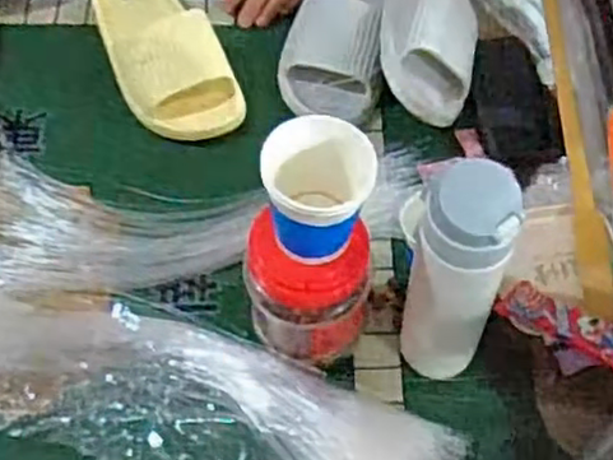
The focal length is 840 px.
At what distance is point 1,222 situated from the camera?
30.85 inches

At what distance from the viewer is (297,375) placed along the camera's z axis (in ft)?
2.24

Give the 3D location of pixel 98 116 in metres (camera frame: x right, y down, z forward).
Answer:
(-0.210, -0.116, 0.881)

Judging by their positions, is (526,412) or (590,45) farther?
(590,45)

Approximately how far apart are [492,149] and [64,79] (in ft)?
1.47

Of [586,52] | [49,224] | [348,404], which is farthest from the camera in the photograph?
[586,52]

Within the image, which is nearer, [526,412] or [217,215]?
[526,412]

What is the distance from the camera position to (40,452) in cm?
67.1

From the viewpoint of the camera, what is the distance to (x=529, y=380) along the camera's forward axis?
69.8 cm

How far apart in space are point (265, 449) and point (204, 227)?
23.7 cm

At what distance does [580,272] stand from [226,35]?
456 mm

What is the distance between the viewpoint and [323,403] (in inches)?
26.22

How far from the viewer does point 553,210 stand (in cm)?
70.0

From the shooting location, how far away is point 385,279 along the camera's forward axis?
74.6 centimetres

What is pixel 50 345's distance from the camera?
0.69 m

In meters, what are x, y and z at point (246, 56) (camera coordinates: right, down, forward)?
(-0.063, -0.184, 0.902)

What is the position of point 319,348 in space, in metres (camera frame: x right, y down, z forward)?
(0.011, 0.094, 0.672)

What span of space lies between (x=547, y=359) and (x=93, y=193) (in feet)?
1.46

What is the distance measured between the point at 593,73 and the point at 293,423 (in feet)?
1.62

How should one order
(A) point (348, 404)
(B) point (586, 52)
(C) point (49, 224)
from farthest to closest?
(B) point (586, 52), (C) point (49, 224), (A) point (348, 404)

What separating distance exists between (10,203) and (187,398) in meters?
0.26

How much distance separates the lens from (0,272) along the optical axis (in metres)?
0.73

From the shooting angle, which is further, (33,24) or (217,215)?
(33,24)
